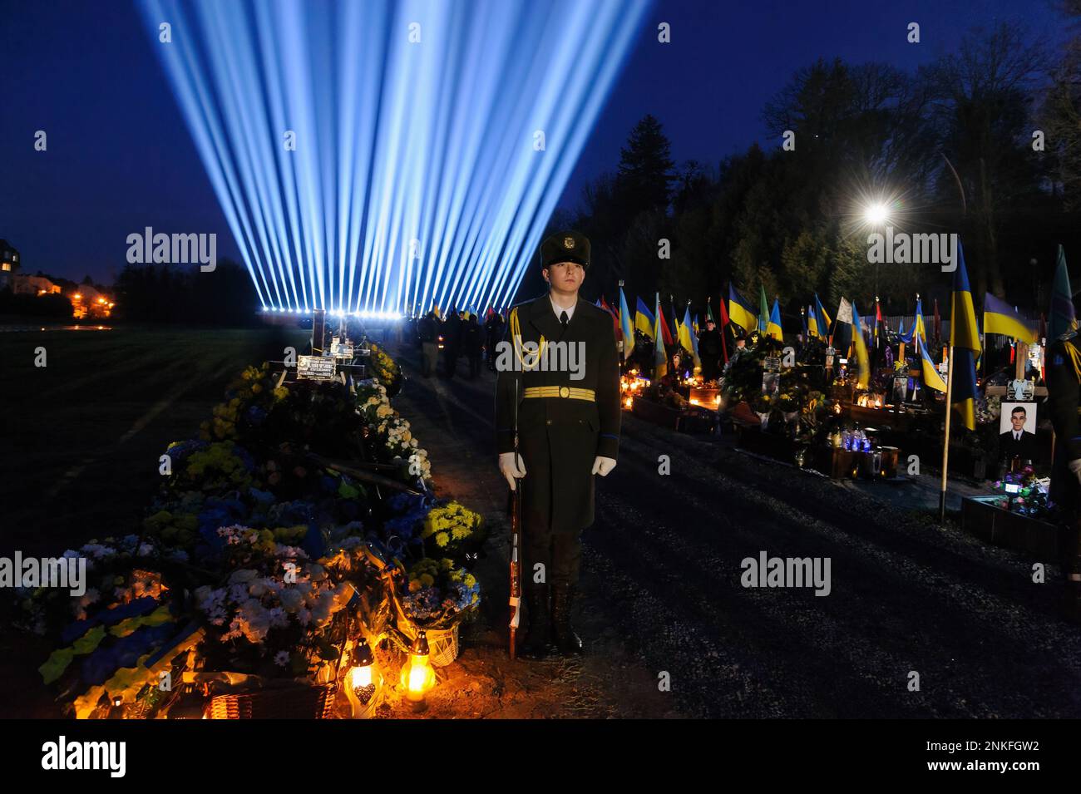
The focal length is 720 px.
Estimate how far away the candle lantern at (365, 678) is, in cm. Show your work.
Edges: (362, 637), (362, 718)
Physical size: about 35.9 cm
Size in the image = 718 - 637 = 81 px
Distance = focal length * physical size / size in the image = 720 * 35.9 / 81 = 319.1 cm
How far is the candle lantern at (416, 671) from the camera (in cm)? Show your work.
Edges: (418, 631), (418, 712)
Physical size: about 39.0 cm
Size in the image = 712 - 631 = 81 px
Distance = focal length * physical size / size in the image = 720 * 39.0 / 81 = 346.7 cm
